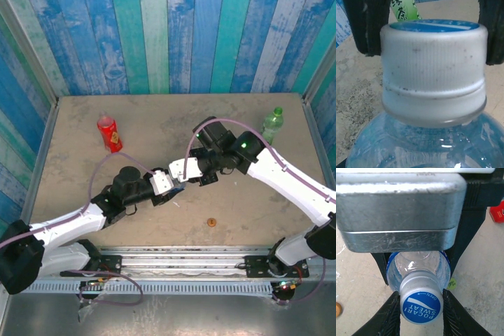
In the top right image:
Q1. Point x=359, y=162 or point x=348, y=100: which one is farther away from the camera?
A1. point x=348, y=100

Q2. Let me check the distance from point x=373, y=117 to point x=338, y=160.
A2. about 0.09 m

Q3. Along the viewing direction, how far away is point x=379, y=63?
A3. about 0.51 m

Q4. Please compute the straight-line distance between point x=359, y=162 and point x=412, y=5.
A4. about 0.43 m

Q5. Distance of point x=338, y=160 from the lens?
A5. about 0.34 m

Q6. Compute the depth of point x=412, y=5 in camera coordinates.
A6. about 0.45 m

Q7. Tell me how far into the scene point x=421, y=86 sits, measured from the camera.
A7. about 0.05 m

